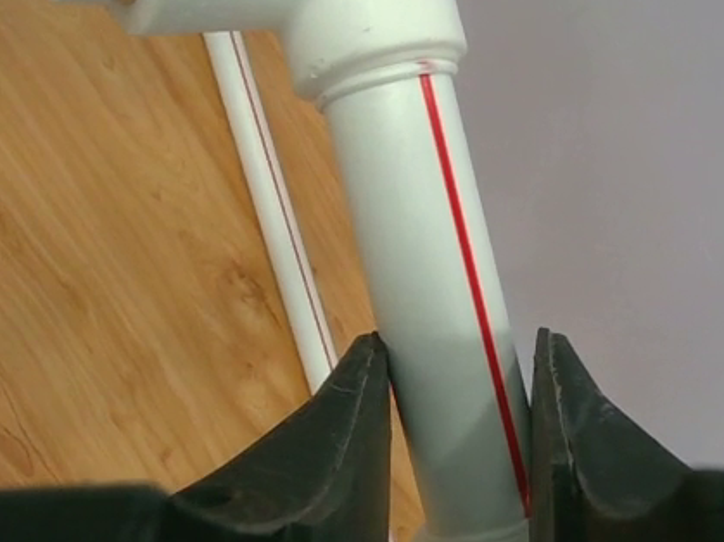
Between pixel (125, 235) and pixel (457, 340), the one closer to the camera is pixel (457, 340).
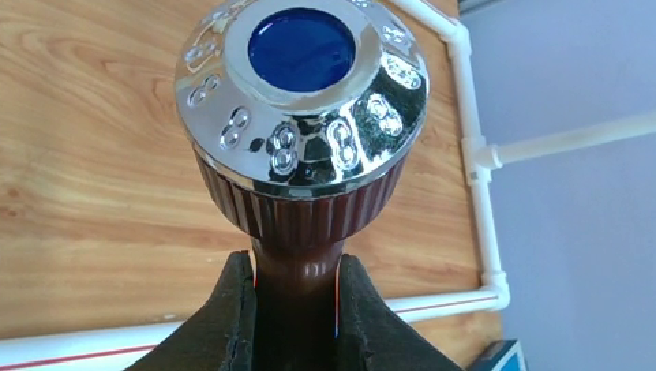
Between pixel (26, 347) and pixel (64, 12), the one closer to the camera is pixel (26, 347).
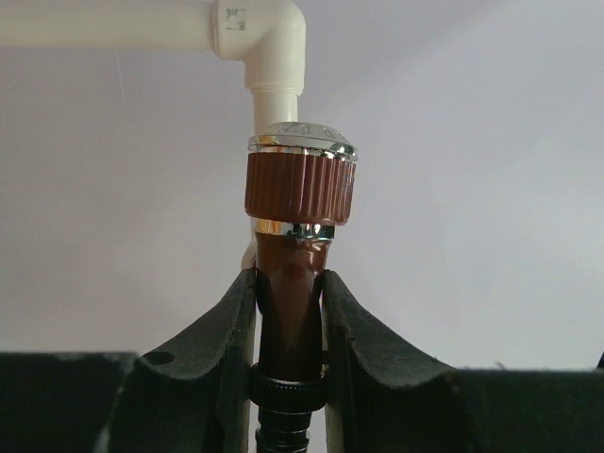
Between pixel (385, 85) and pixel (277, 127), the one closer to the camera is pixel (277, 127).
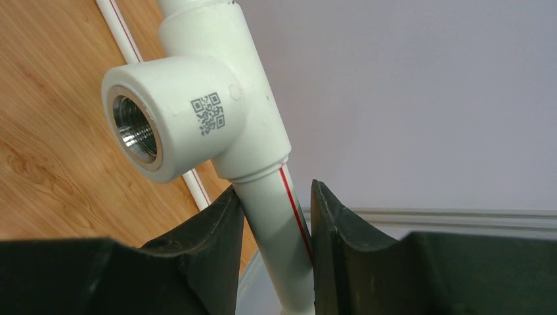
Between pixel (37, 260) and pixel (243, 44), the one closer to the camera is pixel (37, 260).
